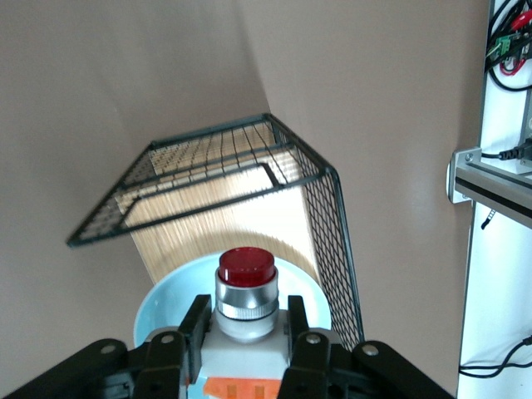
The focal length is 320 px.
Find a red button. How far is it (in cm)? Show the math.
Pixel: (246, 266)
Endpoints: (219, 267), (274, 267)
Apparent size = 274 - 219 = 55 px
Physical size ~ 2.3 cm
Depth = focal length * physical size / apparent size = 320 * 2.3 / 55 = 13.4 cm
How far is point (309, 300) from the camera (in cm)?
30.9
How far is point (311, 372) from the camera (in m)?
0.09
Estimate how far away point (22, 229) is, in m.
0.42
